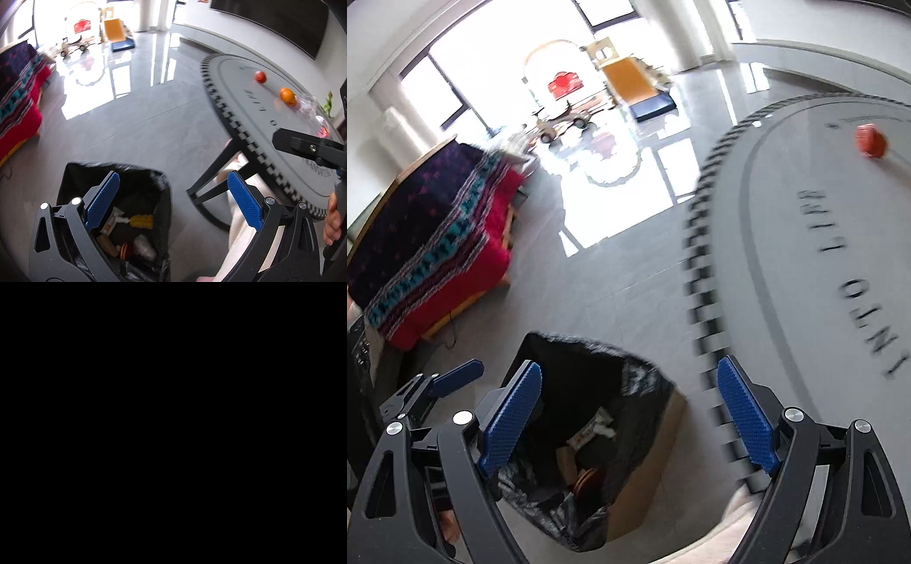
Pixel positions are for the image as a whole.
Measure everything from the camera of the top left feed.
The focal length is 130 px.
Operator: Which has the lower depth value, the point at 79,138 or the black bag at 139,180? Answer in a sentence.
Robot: The black bag at 139,180 is nearer the lens.
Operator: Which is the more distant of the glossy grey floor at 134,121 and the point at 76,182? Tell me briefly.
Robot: The glossy grey floor at 134,121, I'd say.
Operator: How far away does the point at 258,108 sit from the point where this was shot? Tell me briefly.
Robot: Estimated at 24.3 centimeters.
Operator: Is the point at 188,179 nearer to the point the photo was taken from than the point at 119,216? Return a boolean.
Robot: false
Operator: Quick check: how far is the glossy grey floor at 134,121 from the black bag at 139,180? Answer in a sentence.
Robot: It comes to 41.8 centimeters.
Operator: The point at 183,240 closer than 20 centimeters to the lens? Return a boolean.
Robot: false
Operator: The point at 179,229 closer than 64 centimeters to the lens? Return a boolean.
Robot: true
